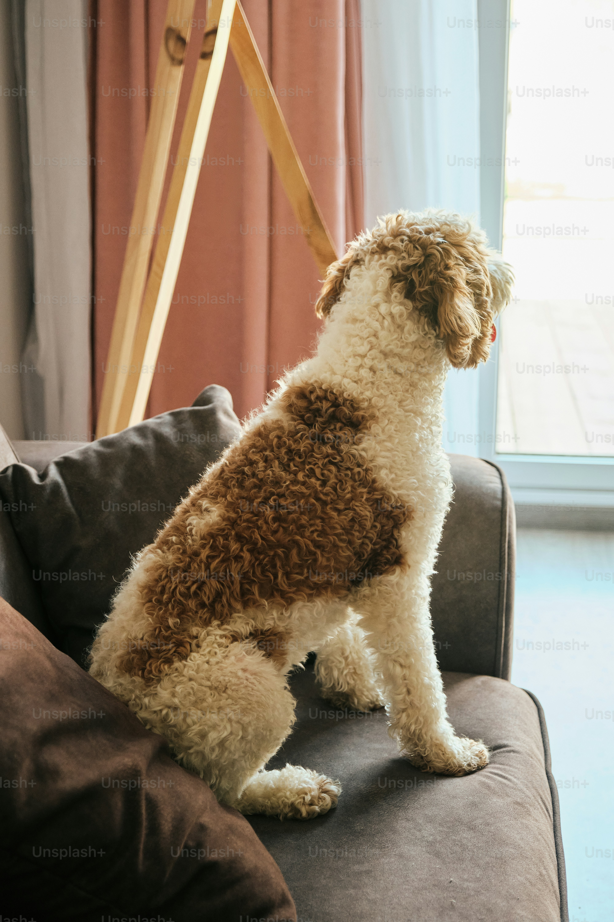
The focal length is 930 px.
Distance of the labradoodle dog from the lens in cm? Approx. 89.8 centimetres
What's the straight distance from point 89,458 over to the labradoodle dog at 316,534 in cm? Approx. 32.4 centimetres
depth of point 319,573
Answer in cm. Approx. 90.2 centimetres
